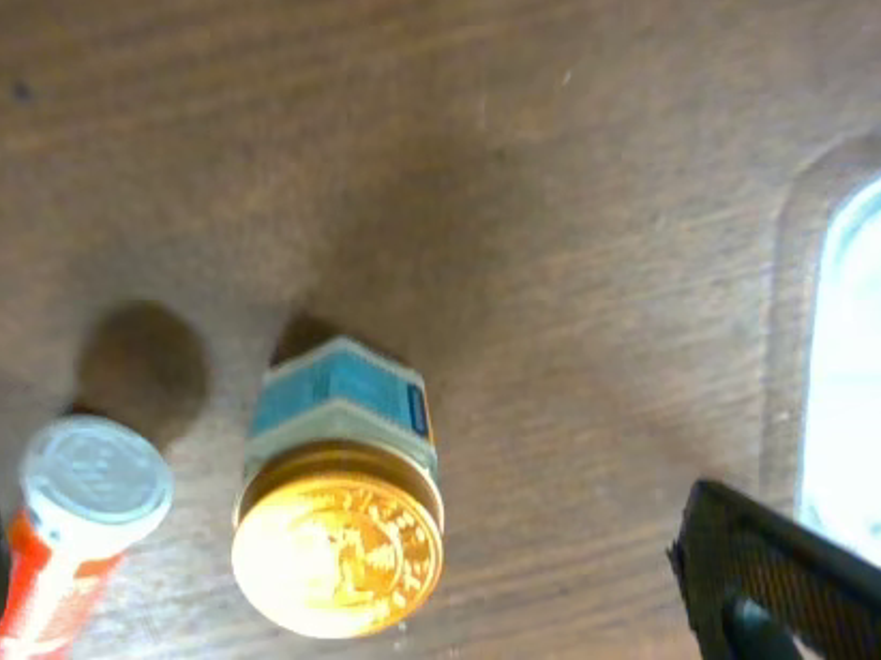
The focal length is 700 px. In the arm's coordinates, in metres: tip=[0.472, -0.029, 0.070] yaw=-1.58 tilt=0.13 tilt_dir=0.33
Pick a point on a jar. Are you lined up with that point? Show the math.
Jar: pixel (339, 502)
Where the gripper would land: (360, 310)
Gap right in the picture: about -0.002 m
Gap up in the picture: about -0.018 m
Picture right, in the arm's axes = (cos(yaw), sin(yaw)) = (cos(-1.58), sin(-1.58)) = (-0.009, -1.000)
Picture up, in the arm's axes = (-sin(yaw), cos(yaw)) = (1.000, -0.009)
Move = gap right * picture right + gap up * picture up = -0.002 * (-0.009, -1.000) + (-0.018) * (1.000, -0.009) = (-0.018, 0.002) m
Target = tip + move = (0.472, -0.029) + (-0.018, 0.002) = (0.454, -0.027) m
Length of the move = sqrt((-0.018)^2 + 0.002^2) = 0.018 m
Lined up (within 0.02 m)? 0.018 < 0.02, so yes
